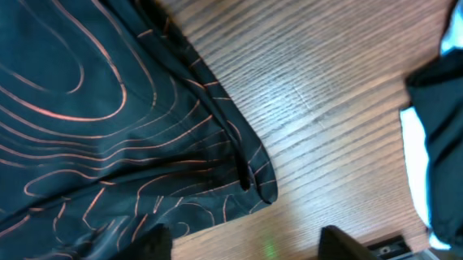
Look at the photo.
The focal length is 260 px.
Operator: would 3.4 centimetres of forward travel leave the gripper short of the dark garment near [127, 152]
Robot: Yes.
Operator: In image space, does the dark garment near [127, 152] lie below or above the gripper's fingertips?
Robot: Above.
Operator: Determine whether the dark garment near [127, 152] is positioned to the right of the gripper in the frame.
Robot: No.
